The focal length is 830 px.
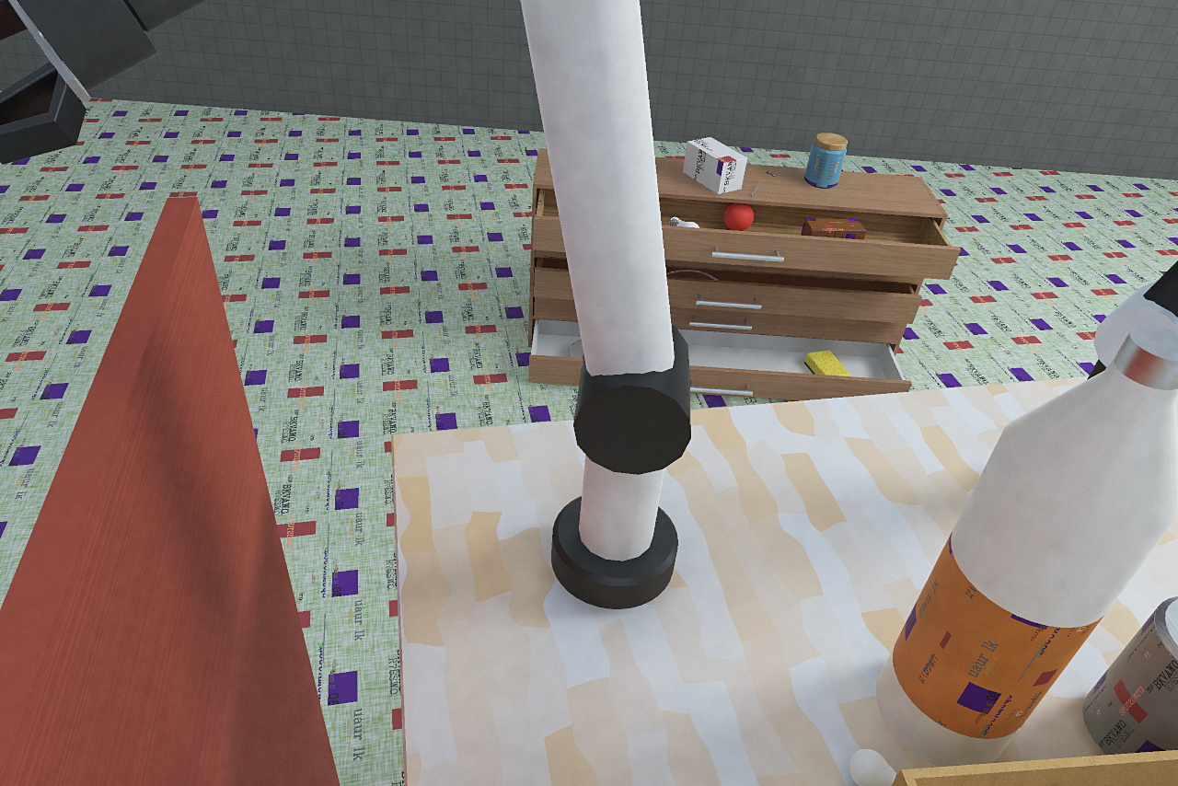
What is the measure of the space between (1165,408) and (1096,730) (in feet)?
0.945

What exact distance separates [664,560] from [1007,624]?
0.238 meters

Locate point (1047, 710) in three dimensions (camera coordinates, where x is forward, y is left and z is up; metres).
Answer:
(0.580, -0.322, -0.223)

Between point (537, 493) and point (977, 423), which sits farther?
point (977, 423)

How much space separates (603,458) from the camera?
0.535m

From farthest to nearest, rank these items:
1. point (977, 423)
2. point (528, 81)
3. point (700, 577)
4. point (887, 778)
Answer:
point (528, 81) > point (977, 423) > point (700, 577) > point (887, 778)

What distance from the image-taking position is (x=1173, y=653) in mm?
495

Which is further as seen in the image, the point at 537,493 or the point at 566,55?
the point at 537,493

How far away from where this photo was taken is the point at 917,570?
2.206 ft

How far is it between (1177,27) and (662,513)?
3.271 m

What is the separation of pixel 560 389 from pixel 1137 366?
1.575 metres

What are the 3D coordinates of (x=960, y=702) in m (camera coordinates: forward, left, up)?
(0.502, -0.226, -0.188)

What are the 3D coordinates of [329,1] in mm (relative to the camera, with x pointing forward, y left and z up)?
(2874, 904, 1361)

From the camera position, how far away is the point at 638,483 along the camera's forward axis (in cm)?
56.5

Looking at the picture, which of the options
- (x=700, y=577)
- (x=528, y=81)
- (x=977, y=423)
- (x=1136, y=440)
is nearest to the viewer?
(x=1136, y=440)

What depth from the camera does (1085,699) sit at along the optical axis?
0.580 meters

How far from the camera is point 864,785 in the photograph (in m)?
0.516

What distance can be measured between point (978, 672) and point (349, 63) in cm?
306.8

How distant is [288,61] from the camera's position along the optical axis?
9.851ft

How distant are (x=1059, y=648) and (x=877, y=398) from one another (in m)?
0.416

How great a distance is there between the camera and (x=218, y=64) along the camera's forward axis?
301.6 centimetres

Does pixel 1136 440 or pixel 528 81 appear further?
pixel 528 81

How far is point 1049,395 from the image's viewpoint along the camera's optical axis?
2.870 ft
